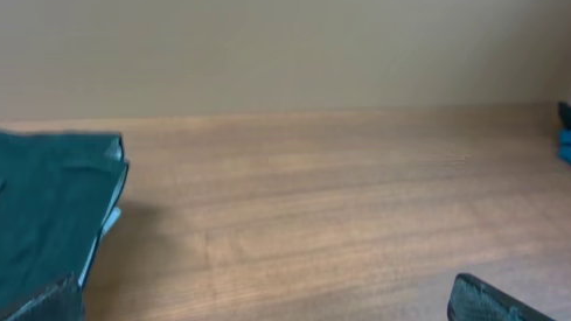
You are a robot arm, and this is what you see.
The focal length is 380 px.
What distance separates the surface at (451, 37) from the surface at (221, 160), in centimeters? A rough figure will do. Digits only. 50
Seen from the camera, which is farther off, the surface at (187, 320) or the surface at (451, 37)? surface at (451, 37)
Tell me how far into the scene the surface at (199, 211) sits, measured from the camera. Give it in centimeters. A rough figure will do. Digits only. 45
What's the distance between the surface at (187, 320) and the surface at (469, 78), in centimeters? A rough figure will do. Digits only. 74
the surface at (436, 154) or the surface at (469, 78) nearer to camera surface at (436, 154)
Farther one, the surface at (443, 251) or the surface at (221, 160)? surface at (221, 160)
